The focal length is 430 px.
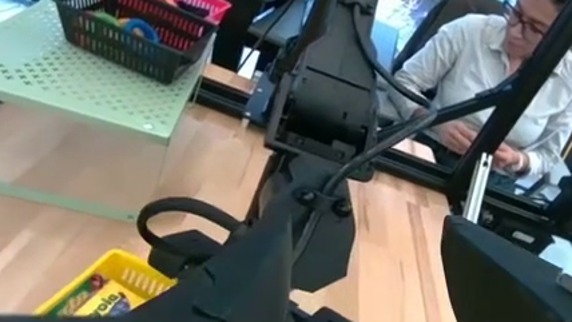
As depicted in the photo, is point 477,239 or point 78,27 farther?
point 78,27

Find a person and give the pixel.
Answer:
(493, 74)

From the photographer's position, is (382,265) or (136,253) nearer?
(136,253)

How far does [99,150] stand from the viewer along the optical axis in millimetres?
653

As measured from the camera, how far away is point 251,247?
0.278 ft

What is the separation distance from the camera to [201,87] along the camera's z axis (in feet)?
2.989

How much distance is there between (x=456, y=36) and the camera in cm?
118.2

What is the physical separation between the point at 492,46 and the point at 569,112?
29.9 cm

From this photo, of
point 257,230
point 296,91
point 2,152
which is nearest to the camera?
point 257,230

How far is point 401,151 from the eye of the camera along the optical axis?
94.1 cm

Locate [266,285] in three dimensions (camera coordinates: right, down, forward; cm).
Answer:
(-0.3, 2.2, 7.9)

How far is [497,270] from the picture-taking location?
0.074 meters

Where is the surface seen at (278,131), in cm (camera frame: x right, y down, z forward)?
(-0.4, -2.1, 30.8)

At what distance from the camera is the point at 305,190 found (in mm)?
266

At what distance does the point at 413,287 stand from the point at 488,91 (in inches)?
15.87

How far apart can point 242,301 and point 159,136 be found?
43.1 centimetres

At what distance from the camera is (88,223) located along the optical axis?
0.541m

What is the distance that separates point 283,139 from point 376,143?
0.064 meters
